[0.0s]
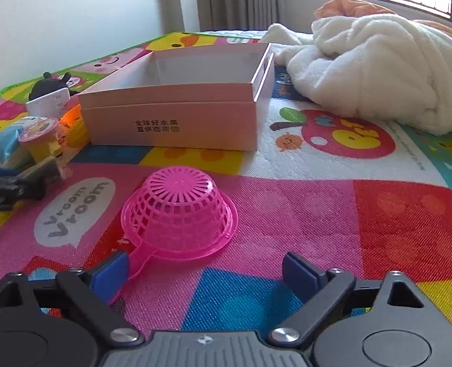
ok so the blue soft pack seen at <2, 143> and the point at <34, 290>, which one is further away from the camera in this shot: The blue soft pack seen at <2, 143>.
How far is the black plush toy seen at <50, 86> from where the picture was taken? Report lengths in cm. 37.1cm.
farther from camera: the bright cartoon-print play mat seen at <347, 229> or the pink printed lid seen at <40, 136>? The pink printed lid.
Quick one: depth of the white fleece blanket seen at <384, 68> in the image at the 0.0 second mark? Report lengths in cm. 27.6cm.
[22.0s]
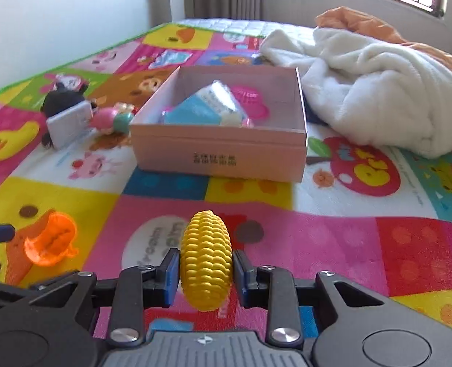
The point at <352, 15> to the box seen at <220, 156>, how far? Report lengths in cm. 56.8cm.
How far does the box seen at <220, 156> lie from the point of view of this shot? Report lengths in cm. 29.1cm.
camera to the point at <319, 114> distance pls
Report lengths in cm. 41.4cm.
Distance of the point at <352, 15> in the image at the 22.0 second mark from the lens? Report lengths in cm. 53.2cm.
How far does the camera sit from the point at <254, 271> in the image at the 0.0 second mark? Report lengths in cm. 15.3cm.
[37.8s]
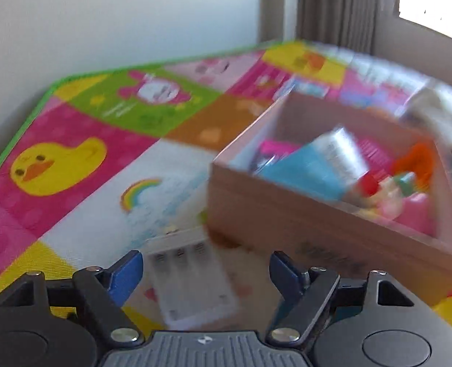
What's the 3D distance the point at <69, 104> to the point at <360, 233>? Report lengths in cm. 41.8cm.
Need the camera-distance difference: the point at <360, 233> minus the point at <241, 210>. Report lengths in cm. -3.8cm.
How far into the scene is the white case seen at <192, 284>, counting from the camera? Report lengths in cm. 17.8cm.
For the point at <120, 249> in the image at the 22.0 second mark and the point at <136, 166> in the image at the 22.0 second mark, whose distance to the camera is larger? The point at <136, 166> in the image at the 22.0 second mark.
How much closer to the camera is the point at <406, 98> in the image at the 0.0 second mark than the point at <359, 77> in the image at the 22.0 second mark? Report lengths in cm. 15.1cm.
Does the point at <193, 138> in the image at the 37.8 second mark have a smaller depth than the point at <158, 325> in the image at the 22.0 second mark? No.
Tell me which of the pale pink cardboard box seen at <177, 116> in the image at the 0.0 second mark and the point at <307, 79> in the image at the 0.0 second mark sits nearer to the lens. The pale pink cardboard box seen at <177, 116> in the image at the 0.0 second mark.
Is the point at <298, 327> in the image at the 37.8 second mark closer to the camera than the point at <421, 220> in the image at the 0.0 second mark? Yes.
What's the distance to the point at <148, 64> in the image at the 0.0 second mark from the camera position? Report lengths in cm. 39.1cm.
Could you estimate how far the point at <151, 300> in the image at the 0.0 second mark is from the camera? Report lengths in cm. 13.6cm.
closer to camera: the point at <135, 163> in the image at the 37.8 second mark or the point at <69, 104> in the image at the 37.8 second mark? The point at <135, 163> in the image at the 37.8 second mark.
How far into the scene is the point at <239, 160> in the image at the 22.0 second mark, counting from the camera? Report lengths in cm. 29.2cm.
